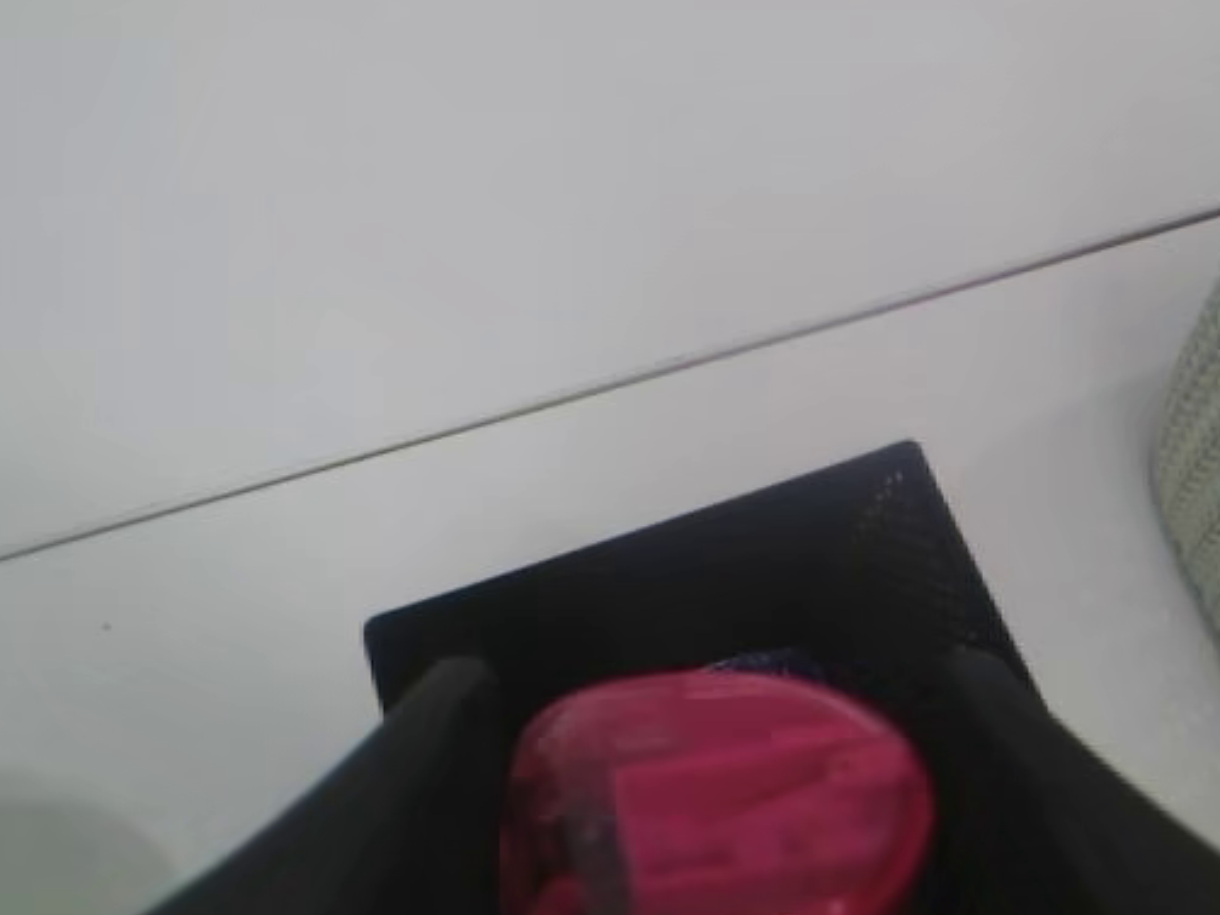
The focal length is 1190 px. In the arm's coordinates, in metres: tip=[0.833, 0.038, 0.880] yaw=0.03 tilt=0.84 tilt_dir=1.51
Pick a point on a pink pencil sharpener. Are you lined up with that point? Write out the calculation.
Pink pencil sharpener: at (719, 831)
Going straight down, the gripper lands at: (719, 742)
Offset right in the image ≈ -0.002 m
Offset up in the image ≈ -0.012 m
Image right, in the arm's axes = (cos(yaw), sin(yaw)) = (cos(0.03), sin(0.03)) = (1.000, 0.030)
Image up, in the arm's axes = (-sin(yaw), cos(yaw)) = (-0.030, 1.000)
Move = offset right * image right + offset up * image up = -0.002 * (1.000, 0.030) + (-0.012) * (-0.030, 1.000) = (-0.002, -0.012) m
Goal = tip + move = (0.833, 0.038) + (-0.002, -0.012) = (0.831, 0.026) m
Distance to move = sqrt((-0.002)^2 + (-0.012)^2) = 0.012 m
Lined up (within 0.02 m)? 0.012 < 0.02, so yes
